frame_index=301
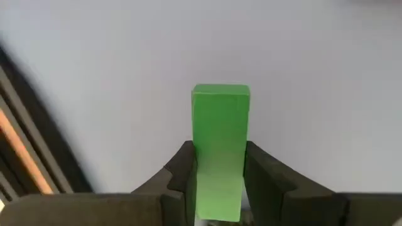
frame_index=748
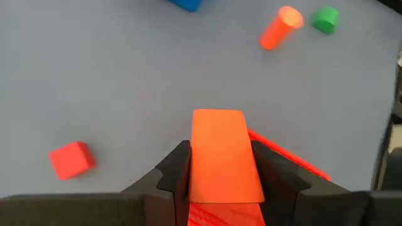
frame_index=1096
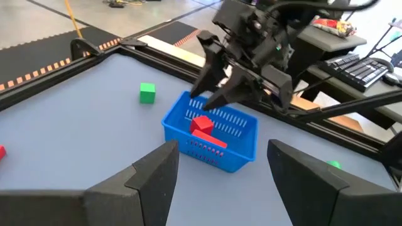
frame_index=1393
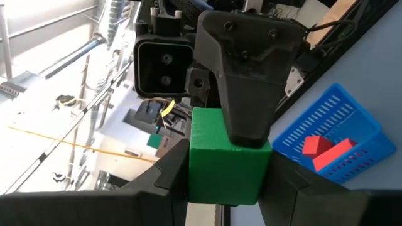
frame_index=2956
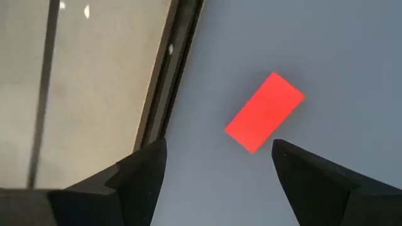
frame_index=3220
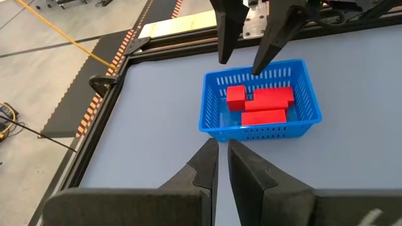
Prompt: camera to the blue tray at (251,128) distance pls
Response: 0.268 m

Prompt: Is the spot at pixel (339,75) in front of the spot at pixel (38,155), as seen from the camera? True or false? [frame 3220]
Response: true

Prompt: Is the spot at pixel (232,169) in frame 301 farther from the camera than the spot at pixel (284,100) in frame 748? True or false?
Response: false

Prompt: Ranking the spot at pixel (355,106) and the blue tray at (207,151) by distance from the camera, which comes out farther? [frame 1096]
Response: the spot at pixel (355,106)

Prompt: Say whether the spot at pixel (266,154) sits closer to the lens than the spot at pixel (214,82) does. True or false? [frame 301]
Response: true

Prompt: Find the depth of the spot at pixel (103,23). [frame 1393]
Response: 4.027 m

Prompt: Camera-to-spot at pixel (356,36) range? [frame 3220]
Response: 0.368 m

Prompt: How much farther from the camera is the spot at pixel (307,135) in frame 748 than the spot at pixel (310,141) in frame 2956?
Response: 0.135 m

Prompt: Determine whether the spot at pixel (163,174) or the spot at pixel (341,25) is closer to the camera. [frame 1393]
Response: the spot at pixel (163,174)

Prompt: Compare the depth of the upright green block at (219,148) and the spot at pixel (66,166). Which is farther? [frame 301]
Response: the spot at pixel (66,166)

